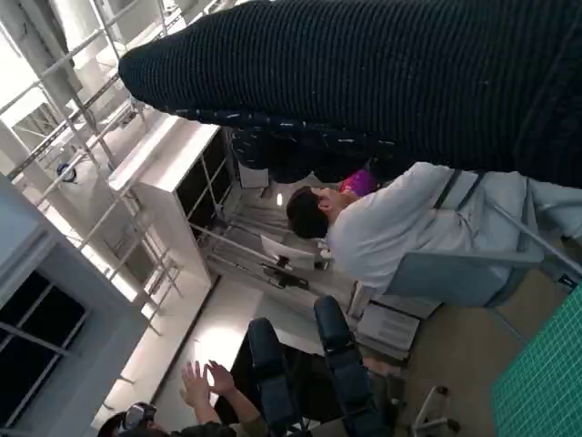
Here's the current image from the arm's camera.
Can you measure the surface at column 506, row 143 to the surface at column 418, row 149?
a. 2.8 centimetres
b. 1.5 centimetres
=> b
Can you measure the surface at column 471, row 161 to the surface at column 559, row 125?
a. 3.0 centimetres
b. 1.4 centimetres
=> b
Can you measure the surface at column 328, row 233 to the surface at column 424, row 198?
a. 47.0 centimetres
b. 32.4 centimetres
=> b
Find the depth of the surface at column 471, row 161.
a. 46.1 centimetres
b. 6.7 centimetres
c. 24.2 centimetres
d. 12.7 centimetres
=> b
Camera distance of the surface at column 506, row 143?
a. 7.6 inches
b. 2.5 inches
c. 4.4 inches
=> b
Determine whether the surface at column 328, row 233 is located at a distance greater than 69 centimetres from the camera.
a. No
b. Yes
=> b
